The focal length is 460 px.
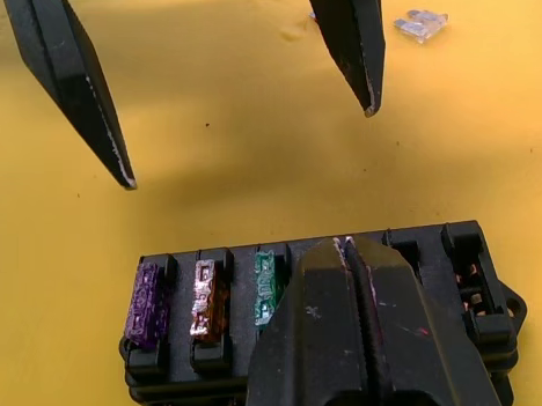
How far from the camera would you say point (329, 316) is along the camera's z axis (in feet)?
0.215

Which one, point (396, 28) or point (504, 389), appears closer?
point (504, 389)

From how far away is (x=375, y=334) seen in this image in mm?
63

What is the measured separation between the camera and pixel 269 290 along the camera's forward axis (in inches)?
4.63

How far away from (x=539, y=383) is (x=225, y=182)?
0.406ft

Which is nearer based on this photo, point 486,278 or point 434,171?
point 486,278

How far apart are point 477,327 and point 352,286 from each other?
2.04 inches

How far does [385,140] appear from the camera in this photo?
0.592ft

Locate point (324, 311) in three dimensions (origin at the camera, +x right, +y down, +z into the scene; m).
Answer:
(0.008, 0.016, 0.066)

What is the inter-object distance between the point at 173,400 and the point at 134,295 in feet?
0.095

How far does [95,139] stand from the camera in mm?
126

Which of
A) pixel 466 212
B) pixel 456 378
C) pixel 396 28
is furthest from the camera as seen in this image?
pixel 396 28

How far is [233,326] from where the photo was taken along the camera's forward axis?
4.65 inches

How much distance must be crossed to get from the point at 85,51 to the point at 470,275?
0.123 metres

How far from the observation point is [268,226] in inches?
6.43

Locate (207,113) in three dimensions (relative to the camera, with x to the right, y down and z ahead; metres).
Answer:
(-0.028, -0.039, 0.203)

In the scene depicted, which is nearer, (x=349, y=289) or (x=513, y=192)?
(x=349, y=289)

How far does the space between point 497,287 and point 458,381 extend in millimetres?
65

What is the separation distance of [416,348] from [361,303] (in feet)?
0.039

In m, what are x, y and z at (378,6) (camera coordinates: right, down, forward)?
(0.033, -0.062, 0.140)

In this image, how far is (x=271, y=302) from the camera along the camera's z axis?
11.6 centimetres

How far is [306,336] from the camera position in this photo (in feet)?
0.205

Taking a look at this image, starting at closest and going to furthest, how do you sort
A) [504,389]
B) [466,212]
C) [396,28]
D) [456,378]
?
[456,378]
[504,389]
[466,212]
[396,28]
